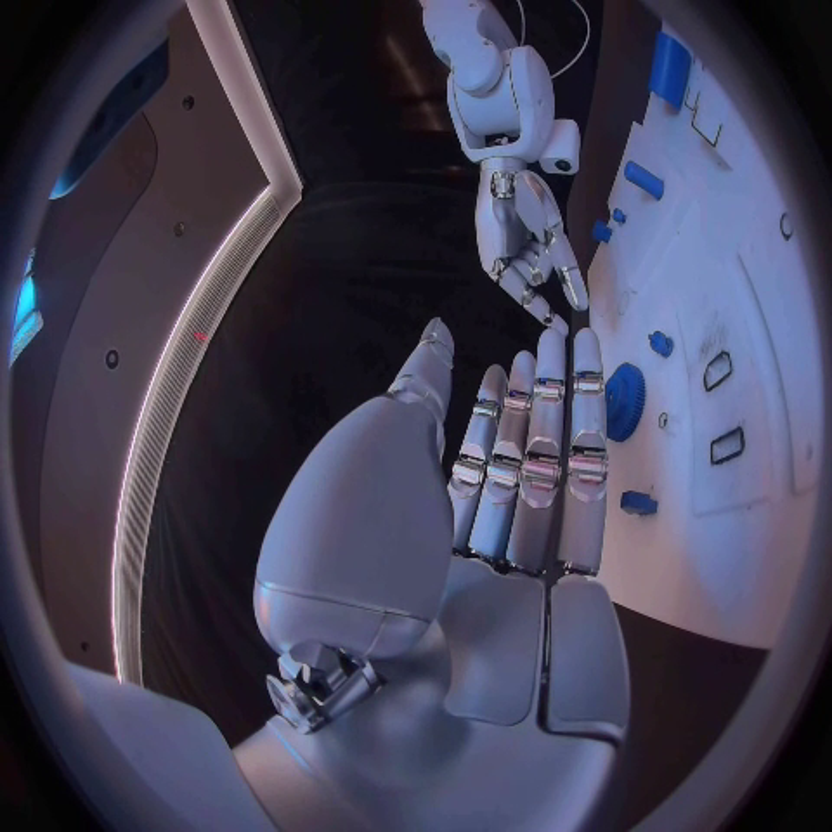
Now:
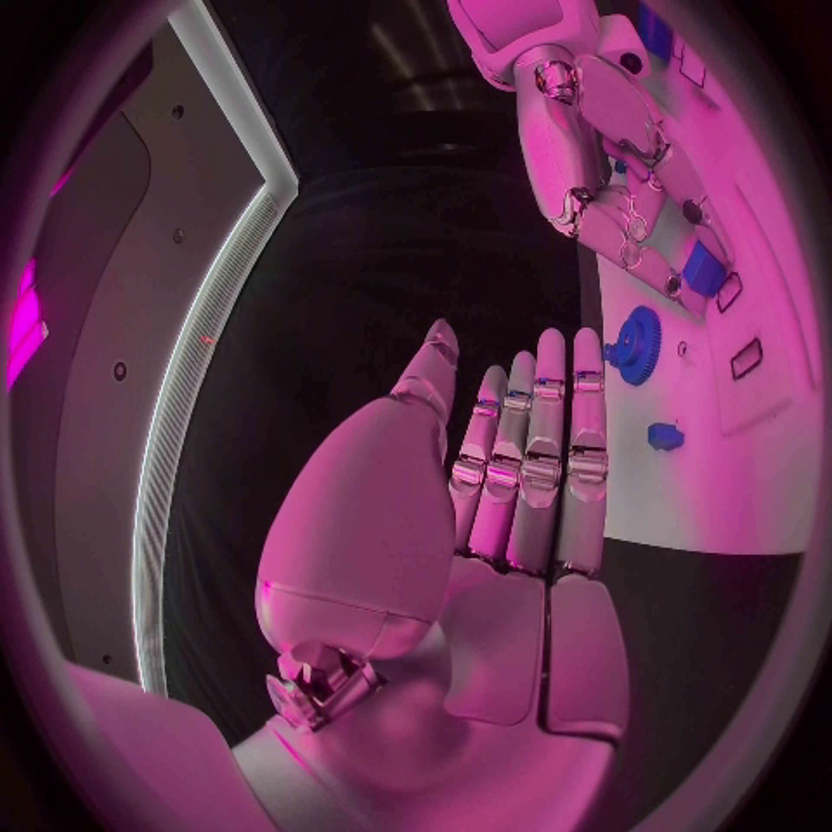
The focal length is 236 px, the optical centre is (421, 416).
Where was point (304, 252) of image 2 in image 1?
[302, 259]
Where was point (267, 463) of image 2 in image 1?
[254, 469]
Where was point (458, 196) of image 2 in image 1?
[458, 219]
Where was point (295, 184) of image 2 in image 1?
[299, 189]
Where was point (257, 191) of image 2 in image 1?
[260, 192]
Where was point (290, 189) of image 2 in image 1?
[293, 194]
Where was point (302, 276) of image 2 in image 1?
[299, 283]
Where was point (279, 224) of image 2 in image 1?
[280, 227]
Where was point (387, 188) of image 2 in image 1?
[389, 203]
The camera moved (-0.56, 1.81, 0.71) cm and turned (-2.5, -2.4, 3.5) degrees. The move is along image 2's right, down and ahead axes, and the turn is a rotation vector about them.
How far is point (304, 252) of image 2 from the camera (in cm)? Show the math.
In image 1: (302, 259)
Lens distortion: too large to triangulate
Depth by eye ≈ 93.8 cm
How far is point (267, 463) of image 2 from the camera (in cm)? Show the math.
In image 1: (254, 469)
Lens distortion: too large to triangulate
Depth by eye ≈ 71.2 cm
